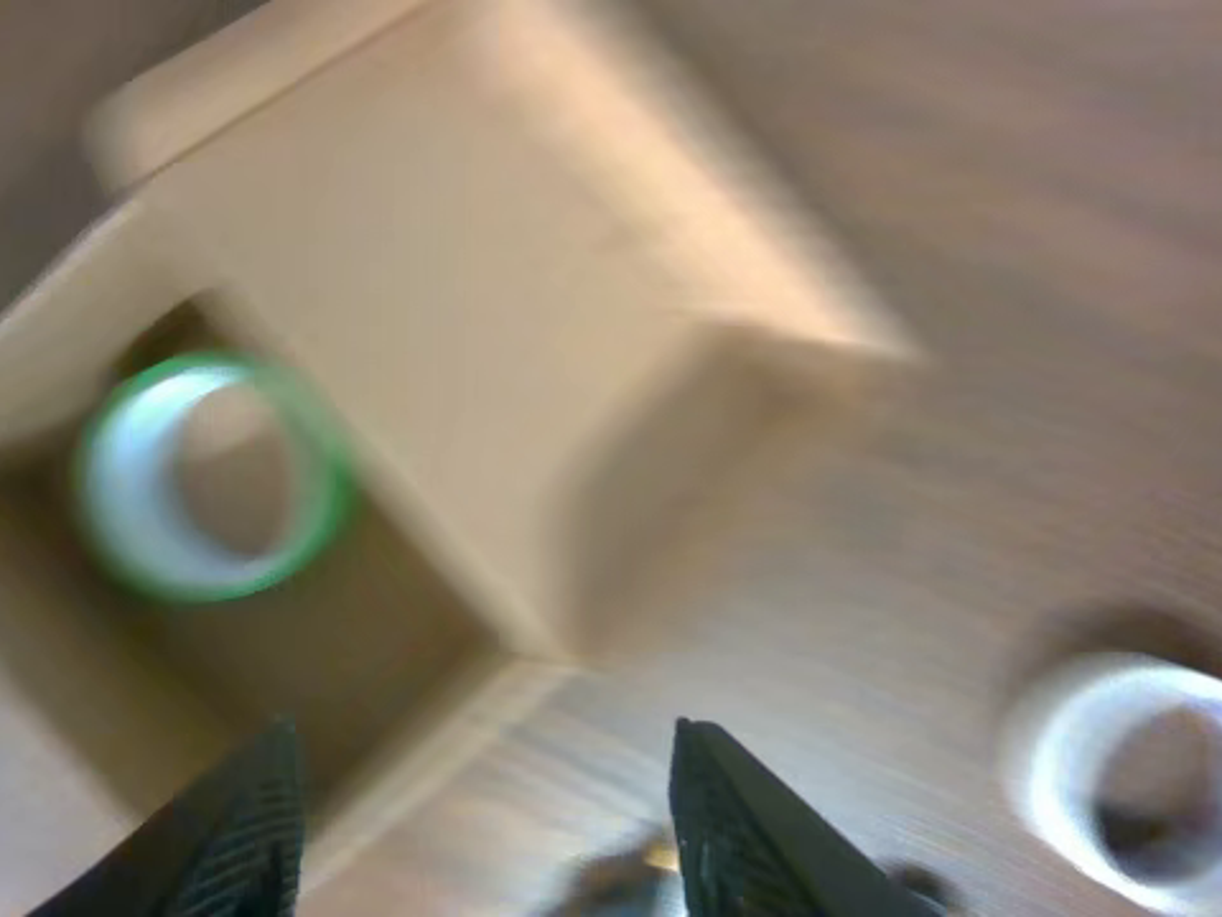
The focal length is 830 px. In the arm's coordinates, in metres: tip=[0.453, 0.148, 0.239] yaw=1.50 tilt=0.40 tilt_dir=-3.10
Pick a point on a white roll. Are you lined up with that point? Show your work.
White roll: at (1106, 696)
Where the gripper would land: (517, 556)
Offset right in the picture ≈ 0.223 m
Offset up in the picture ≈ -0.060 m
Picture right, in the arm's axes = (cos(yaw), sin(yaw)) = (cos(1.50), sin(1.50)) = (0.071, 0.997)
Picture up, in the arm's axes = (-sin(yaw), cos(yaw)) = (-0.997, 0.071)
Move = offset right × picture right + offset up × picture up = 0.223 × (0.071, 0.997) + (-0.060) × (-0.997, 0.071) = (0.076, 0.218) m
Target = tip + move = (0.453, 0.148) + (0.076, 0.218) = (0.529, 0.366) m
Length of the move = √(0.076² + 0.218²) = 0.231 m
Lined up (within 0.02 m)? 0.231 ≥ 0.02, so no
